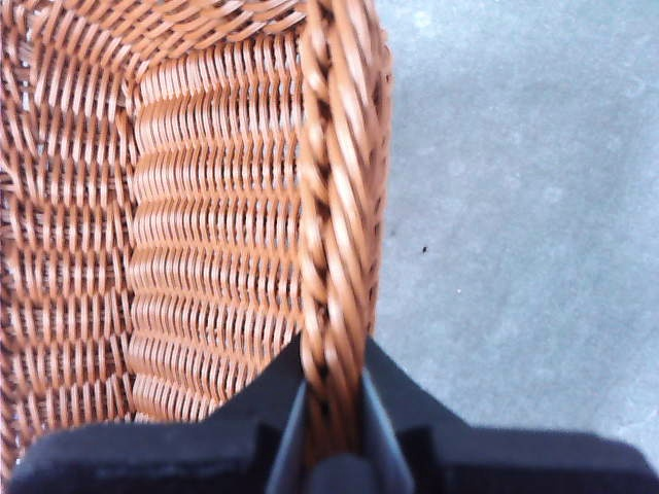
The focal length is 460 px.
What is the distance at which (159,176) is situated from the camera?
0.220 metres

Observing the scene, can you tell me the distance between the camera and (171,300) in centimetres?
21.3

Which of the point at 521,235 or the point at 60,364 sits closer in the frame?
the point at 60,364

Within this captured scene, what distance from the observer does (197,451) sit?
54 mm

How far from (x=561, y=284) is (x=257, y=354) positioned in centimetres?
19.1

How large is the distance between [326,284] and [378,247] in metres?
0.019

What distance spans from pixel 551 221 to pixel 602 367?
8.8cm

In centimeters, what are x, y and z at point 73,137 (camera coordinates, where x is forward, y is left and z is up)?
(21.8, 12.3, 5.0)

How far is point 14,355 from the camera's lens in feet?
0.667

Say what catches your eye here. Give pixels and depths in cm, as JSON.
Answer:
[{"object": "wicker basket", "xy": [336, 186], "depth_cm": 9.2}]

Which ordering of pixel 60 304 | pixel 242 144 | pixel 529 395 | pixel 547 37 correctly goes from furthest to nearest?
1. pixel 547 37
2. pixel 529 395
3. pixel 60 304
4. pixel 242 144

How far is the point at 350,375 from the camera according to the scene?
98mm

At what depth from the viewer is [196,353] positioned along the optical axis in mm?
199

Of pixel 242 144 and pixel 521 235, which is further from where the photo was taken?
pixel 521 235

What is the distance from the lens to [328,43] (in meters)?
0.094

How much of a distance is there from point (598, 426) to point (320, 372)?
22.4 cm

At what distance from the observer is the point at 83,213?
222mm

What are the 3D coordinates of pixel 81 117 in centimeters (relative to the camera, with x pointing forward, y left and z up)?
(21.8, 11.9, 6.0)
